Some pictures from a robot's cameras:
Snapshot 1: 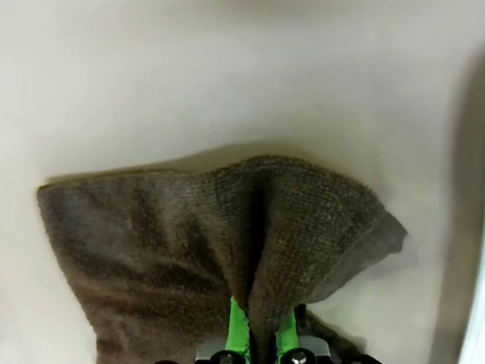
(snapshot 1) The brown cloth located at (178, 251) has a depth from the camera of 5.2 in.
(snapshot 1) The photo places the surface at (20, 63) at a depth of 5.2 in.
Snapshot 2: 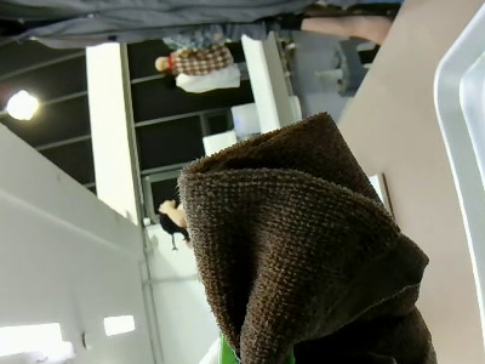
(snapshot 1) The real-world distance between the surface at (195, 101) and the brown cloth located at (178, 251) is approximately 2.2 in.
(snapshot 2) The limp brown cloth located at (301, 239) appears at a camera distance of 4.4 in.
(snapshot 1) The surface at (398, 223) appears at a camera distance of 5.6 in.
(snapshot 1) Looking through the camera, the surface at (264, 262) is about 4.6 in away.
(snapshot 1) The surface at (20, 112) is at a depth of 5.5 in.
